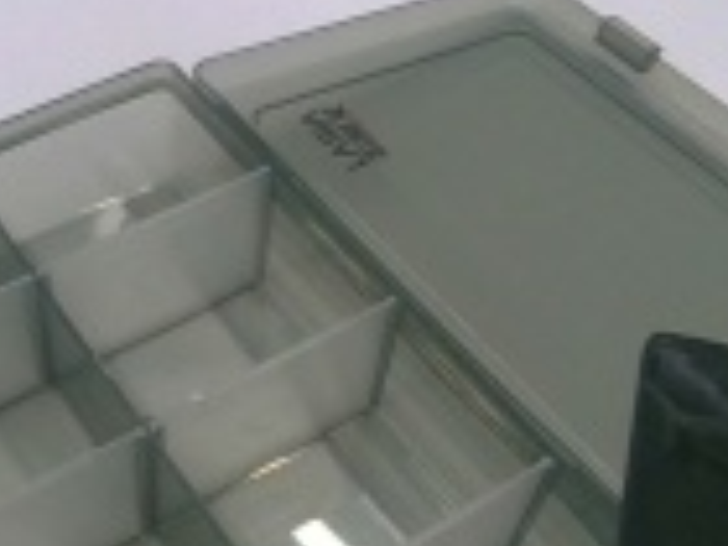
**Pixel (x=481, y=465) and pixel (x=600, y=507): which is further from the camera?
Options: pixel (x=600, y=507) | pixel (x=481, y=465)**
pixel (x=481, y=465)

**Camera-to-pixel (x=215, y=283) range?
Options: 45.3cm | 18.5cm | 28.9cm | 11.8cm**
28.9cm

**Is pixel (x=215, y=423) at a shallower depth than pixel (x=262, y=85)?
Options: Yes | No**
Yes

